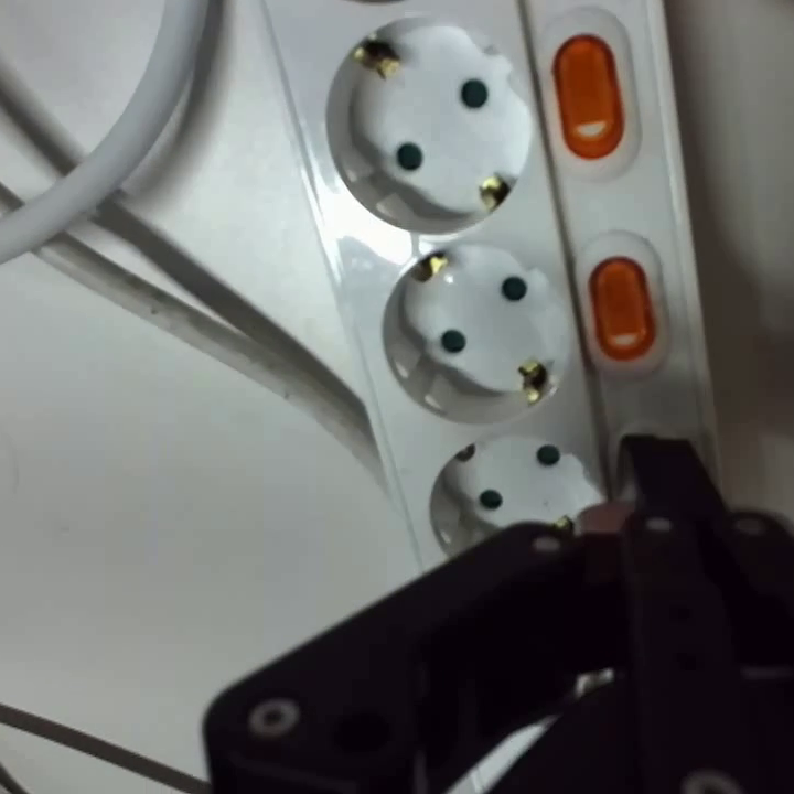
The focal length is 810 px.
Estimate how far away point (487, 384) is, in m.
0.178
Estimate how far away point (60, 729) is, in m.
0.273
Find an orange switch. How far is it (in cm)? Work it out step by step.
Location: (586, 70)
Edge pixels: (558, 102), (620, 92)
Span in the image = sqrt((620 - 558)^2 + (102 - 92)^2) = 63 px
True span ≈ 1.1 cm
Depth = focal length * true span / span in the image = 810 * 1.1 / 63 = 14.1 cm
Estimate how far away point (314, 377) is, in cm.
21.7
